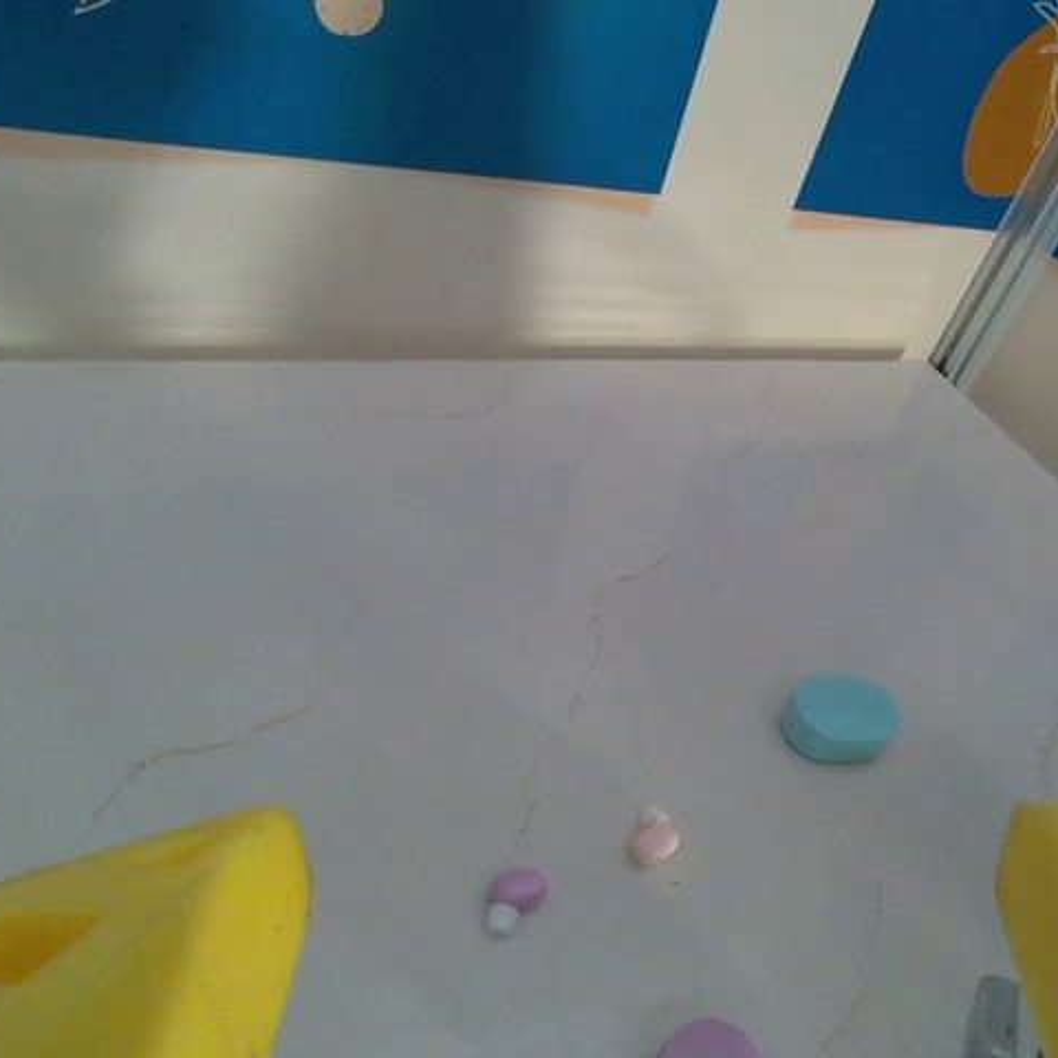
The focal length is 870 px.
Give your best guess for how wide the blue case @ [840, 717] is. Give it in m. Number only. 0.06
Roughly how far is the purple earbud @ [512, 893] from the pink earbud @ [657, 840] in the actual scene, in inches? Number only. 3
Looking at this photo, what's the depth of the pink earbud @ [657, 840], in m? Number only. 0.37
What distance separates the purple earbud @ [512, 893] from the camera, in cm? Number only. 33
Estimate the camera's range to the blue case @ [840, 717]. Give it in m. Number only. 0.44
